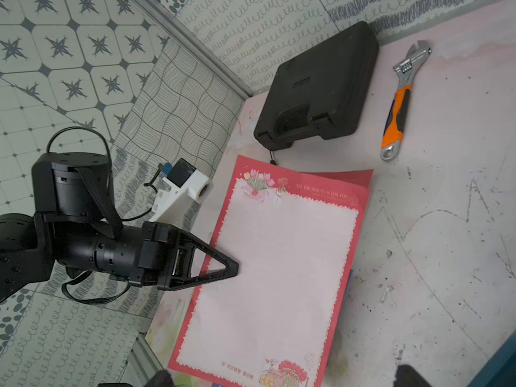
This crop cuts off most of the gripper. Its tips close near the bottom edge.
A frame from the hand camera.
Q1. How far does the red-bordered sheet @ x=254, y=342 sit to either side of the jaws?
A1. 3.1 centimeters left to line up with the red-bordered sheet @ x=254, y=342.

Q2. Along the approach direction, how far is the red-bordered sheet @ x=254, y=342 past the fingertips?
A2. Roughly 16.6 centimeters.

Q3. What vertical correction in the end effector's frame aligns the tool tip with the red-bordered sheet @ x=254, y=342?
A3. In the gripper frame, the vertical correction needed to align with the red-bordered sheet @ x=254, y=342 is 16.7 centimeters down.

